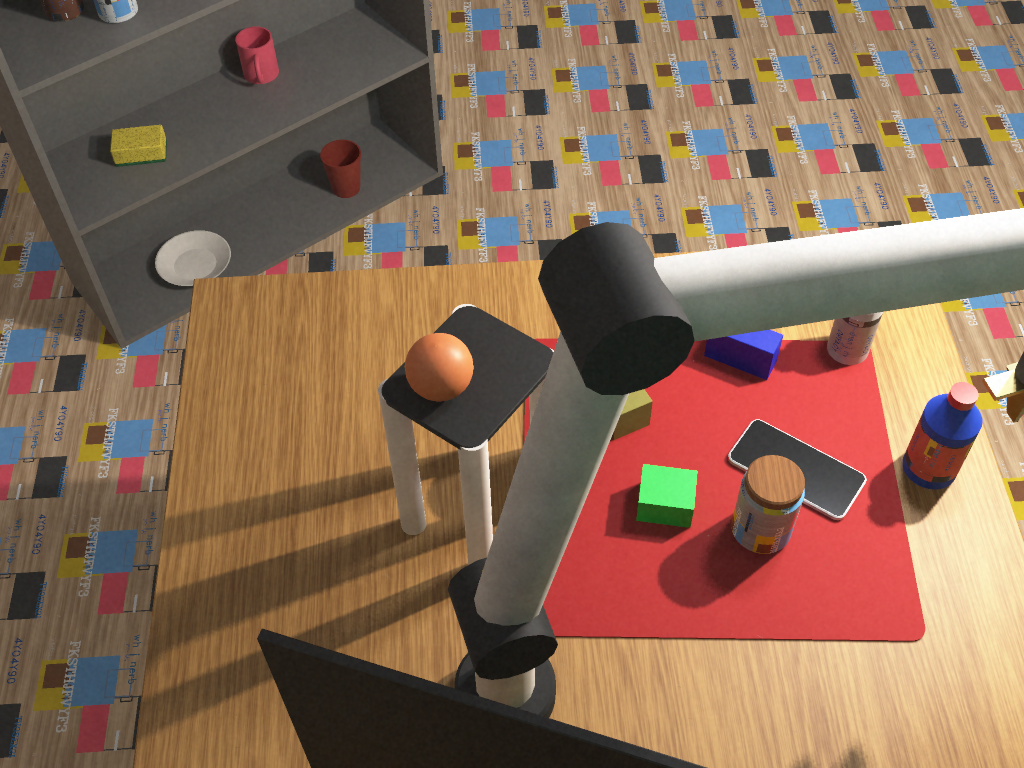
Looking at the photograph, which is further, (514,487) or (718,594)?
(718,594)

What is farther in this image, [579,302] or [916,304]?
[916,304]

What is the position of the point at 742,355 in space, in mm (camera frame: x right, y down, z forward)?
(289, -36, 1546)

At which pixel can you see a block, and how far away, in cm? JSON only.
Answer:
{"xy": [747, 351], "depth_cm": 153.5}

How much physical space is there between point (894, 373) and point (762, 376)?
0.557ft

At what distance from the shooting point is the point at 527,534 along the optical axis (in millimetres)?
1010

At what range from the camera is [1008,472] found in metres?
2.266

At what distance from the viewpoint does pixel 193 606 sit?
4.545ft

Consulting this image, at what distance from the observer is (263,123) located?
7.787ft

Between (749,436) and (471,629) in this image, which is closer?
(471,629)

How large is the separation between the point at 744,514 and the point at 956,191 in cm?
161.5

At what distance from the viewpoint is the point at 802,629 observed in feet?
4.445

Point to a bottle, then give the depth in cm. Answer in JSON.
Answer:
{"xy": [943, 437], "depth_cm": 138.3}

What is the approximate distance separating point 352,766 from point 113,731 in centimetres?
114.7

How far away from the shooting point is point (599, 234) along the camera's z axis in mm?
837

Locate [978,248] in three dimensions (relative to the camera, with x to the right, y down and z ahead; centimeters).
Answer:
(33.9, -9.9, 89.7)

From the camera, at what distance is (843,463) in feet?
4.834

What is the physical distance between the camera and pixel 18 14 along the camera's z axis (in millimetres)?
2073

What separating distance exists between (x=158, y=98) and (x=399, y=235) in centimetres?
56.1
